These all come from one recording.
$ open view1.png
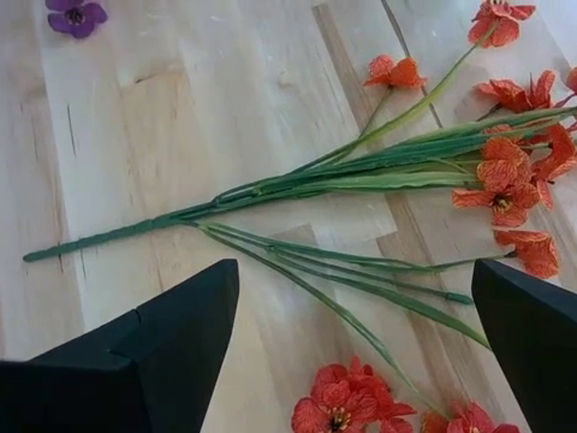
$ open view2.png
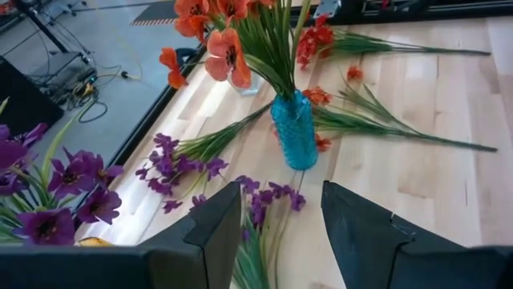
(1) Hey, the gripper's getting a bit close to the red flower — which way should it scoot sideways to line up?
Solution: left
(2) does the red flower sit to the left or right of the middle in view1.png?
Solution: right
